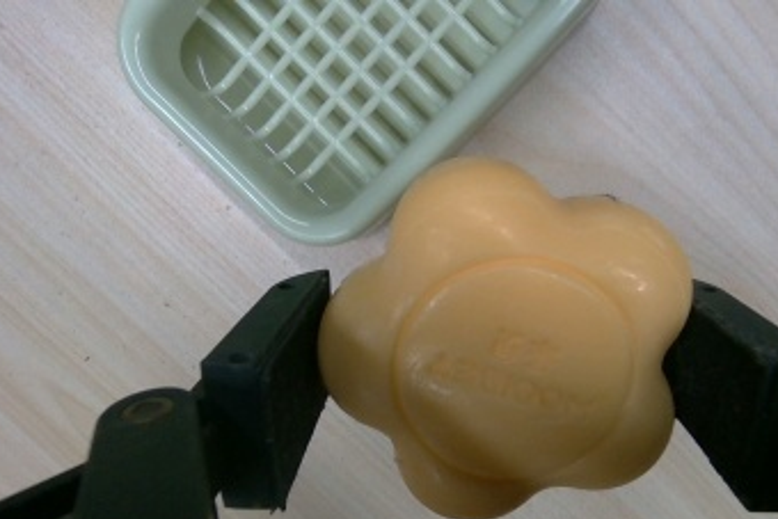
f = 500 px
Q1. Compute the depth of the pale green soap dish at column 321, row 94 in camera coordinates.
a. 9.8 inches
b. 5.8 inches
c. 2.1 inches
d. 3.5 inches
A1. b. 5.8 inches

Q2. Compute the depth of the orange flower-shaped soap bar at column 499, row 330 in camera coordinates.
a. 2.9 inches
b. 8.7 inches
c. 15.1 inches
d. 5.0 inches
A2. a. 2.9 inches

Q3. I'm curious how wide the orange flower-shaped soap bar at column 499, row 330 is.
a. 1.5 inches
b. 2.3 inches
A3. b. 2.3 inches

